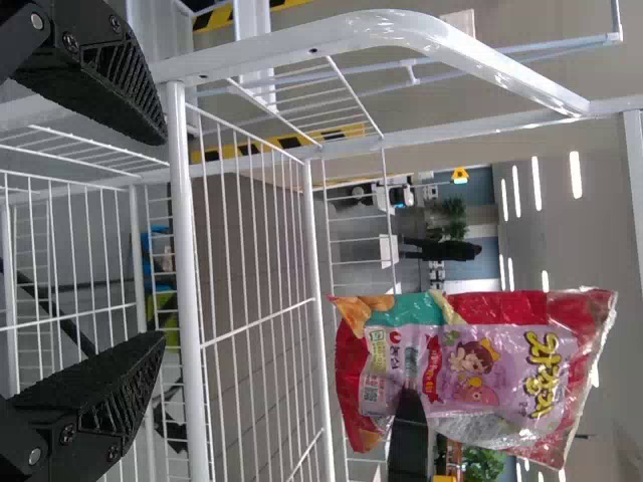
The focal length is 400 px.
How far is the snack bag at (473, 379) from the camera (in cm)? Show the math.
True size ≈ 20.1 cm
Edges: (337, 382), (588, 378)
Size in pixels = √((588 − 337)² + (382 − 378)²) = 251 px
Depth = focal length × true size ÷ size in pixels = 400 × 20.1 ÷ 251 = 32.0 cm
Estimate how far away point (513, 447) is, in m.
0.333
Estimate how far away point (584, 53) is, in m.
1.264
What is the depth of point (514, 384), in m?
0.304
